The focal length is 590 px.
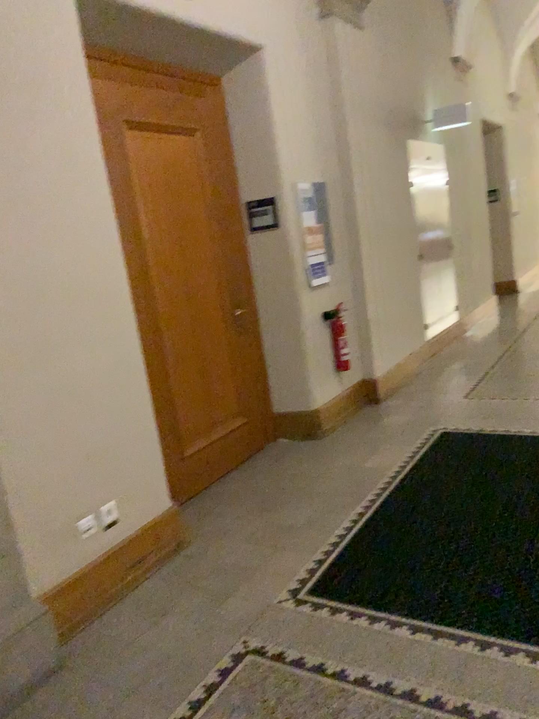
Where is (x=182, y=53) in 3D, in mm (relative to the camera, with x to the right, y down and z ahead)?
(-507, -1764, 3520)

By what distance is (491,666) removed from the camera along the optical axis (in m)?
1.92

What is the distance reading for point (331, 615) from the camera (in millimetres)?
2299

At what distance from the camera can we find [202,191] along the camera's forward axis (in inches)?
153

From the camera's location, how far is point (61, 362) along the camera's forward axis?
98.3 inches

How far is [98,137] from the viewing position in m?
3.08

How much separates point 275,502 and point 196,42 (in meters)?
2.69

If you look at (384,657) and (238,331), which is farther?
(238,331)

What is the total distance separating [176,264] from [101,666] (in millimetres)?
2219

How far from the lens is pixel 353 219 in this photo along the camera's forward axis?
4961 millimetres

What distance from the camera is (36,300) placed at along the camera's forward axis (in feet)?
7.87

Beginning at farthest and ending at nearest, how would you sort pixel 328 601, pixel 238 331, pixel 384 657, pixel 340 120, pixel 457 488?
pixel 340 120
pixel 238 331
pixel 457 488
pixel 328 601
pixel 384 657

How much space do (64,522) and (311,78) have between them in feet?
12.1

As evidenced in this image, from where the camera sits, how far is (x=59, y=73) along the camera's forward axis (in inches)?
99.9

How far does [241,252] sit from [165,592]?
2373mm

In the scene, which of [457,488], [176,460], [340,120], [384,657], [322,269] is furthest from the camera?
[340,120]

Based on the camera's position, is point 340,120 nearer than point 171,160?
No

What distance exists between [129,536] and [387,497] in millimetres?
1364

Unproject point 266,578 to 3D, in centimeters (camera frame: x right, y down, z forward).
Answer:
(-1, 100, 261)

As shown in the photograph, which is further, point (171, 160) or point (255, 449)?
point (255, 449)

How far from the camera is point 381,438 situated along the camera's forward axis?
416 cm

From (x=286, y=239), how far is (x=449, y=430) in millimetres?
1740

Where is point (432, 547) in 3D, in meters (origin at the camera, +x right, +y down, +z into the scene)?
(0.73, 0.87, 2.65)
